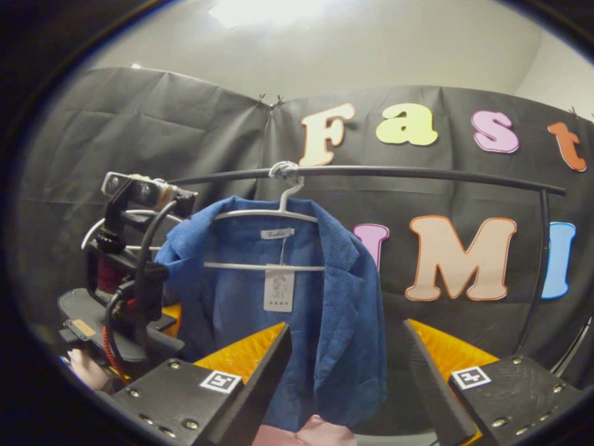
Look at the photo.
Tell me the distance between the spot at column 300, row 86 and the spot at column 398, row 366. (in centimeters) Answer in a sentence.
The straight-line distance between the spot at column 300, row 86 and the spot at column 398, row 366 is 168.2 cm.
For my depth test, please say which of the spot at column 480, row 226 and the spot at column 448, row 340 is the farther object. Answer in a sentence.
Checking the spot at column 480, row 226 against the spot at column 448, row 340, the farther from the camera turns out to be the spot at column 480, row 226.
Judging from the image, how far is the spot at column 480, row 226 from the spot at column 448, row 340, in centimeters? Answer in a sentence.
Measured in 3D, the distance from the spot at column 480, row 226 to the spot at column 448, row 340 is 63.6 cm.
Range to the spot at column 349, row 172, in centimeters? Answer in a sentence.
The distance from the camera to the spot at column 349, row 172 is 32.8 cm.
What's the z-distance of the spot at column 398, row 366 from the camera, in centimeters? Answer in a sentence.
The camera is separated from the spot at column 398, row 366 by 55.7 cm.
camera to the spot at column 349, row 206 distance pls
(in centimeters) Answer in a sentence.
The spot at column 349, row 206 sits 76.0 cm from the camera.
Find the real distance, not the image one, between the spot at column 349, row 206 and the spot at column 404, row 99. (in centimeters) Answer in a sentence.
Going straight from the spot at column 349, row 206 to the spot at column 404, row 99 covers 61.3 cm.
